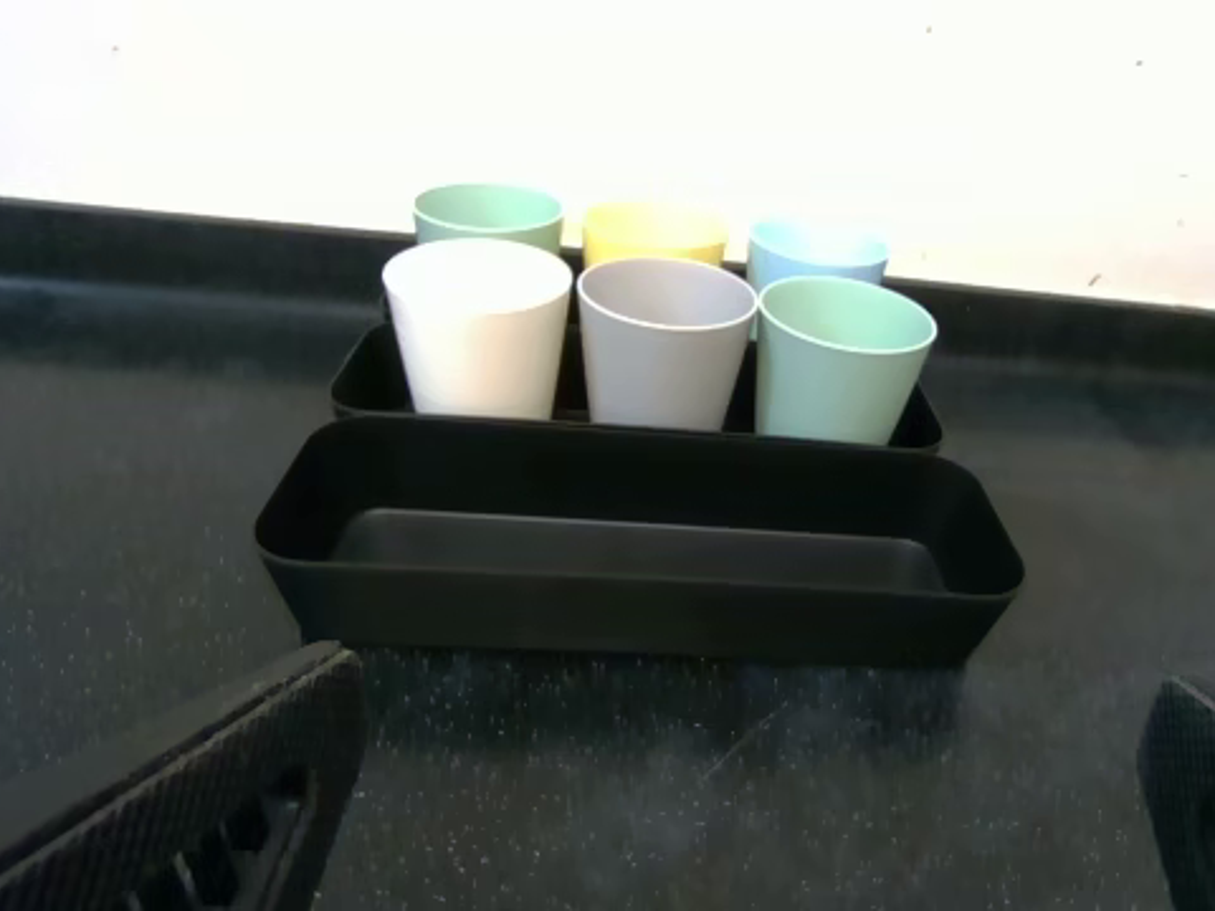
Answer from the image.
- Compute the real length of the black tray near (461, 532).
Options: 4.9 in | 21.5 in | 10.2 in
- 10.2 in
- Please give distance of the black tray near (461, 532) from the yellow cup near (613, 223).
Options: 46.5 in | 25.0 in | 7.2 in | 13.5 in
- 7.2 in
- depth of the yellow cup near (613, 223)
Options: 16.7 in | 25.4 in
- 16.7 in
